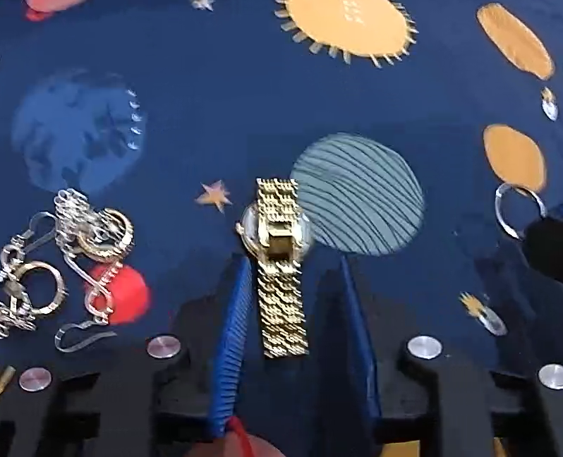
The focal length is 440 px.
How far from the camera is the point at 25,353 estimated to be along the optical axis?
110 millimetres

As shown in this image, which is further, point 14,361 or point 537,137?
point 537,137

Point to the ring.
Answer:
[518, 212]

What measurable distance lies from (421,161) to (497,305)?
0.208 ft

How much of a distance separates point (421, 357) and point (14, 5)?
211 mm

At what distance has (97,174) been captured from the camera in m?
0.14

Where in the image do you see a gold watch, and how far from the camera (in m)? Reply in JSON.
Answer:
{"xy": [281, 258], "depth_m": 0.131}

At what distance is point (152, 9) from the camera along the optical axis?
167 millimetres

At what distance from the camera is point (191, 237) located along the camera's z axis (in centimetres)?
13.5

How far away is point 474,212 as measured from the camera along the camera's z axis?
0.16 meters

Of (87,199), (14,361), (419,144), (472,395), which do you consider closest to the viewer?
(472,395)

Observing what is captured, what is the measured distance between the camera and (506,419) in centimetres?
6.9

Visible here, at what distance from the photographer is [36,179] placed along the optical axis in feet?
0.43

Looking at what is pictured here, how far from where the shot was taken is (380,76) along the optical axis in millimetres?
175

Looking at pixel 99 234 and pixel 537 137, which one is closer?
pixel 99 234

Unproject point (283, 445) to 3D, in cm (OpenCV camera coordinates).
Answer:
(0.0, 6.4, 11.6)

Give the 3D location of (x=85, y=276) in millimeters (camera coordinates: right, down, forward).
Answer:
(-59, 16, 123)

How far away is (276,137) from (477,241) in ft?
0.28

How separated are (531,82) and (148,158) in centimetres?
19.7
